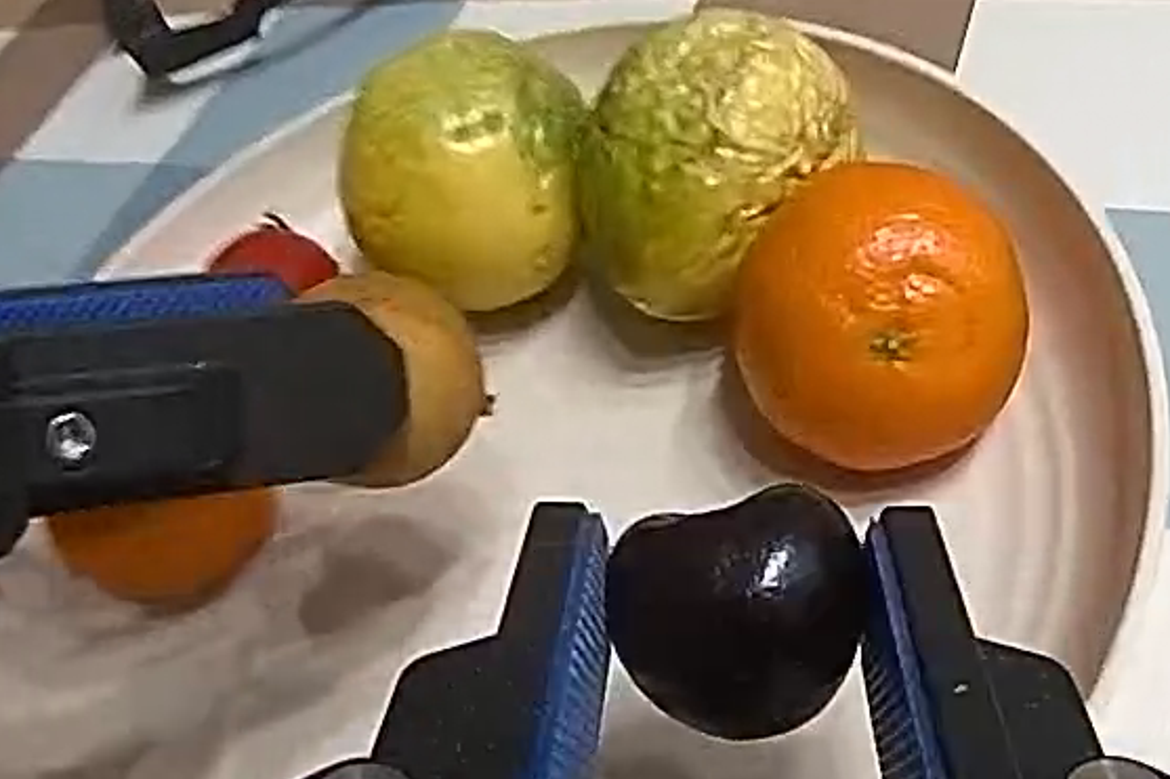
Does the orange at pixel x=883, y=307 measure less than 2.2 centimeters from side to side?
no

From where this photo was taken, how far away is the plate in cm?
18.0 centimeters

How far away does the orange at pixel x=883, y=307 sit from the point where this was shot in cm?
16.8 centimeters

